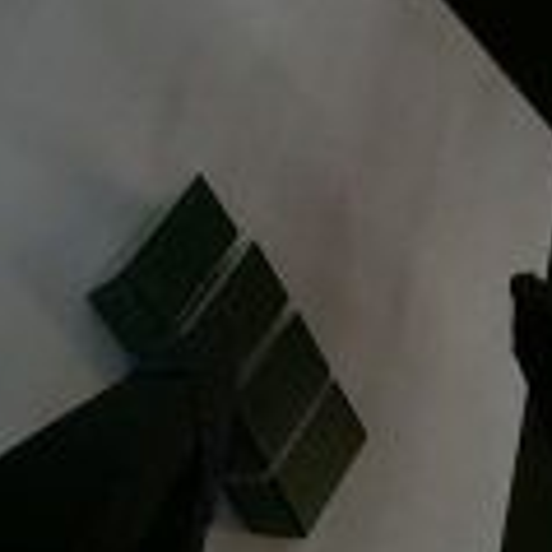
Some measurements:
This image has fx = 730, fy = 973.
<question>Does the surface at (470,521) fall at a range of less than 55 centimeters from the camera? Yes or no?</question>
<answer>Yes</answer>
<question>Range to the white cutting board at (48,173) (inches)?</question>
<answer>It's roughly 10.2 inches from the lens.</answer>
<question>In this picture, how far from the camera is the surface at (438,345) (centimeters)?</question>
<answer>Depth: 34.1 centimeters.</answer>
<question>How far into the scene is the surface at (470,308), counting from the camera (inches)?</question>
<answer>13.9 inches.</answer>
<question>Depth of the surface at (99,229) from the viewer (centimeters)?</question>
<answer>About 26.7 centimeters from the camera.</answer>
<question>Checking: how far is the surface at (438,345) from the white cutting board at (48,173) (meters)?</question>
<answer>I get 0.182 meters.</answer>
